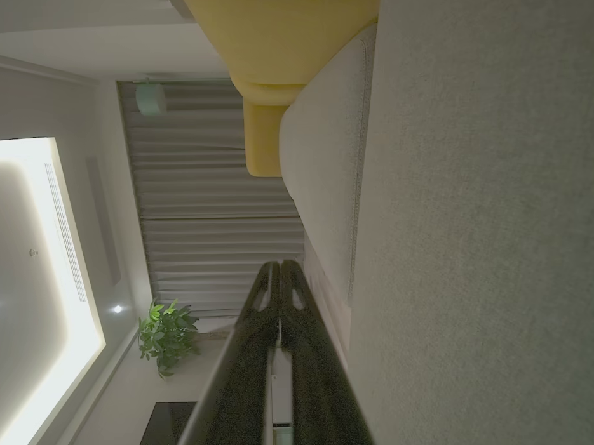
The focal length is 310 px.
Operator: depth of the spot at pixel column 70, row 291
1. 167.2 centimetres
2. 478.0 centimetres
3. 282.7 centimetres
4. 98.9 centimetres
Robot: 3
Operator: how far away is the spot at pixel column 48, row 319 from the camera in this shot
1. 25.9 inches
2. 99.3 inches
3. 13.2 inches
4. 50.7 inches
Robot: 2
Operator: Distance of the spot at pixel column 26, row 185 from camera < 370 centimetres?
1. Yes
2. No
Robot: 1
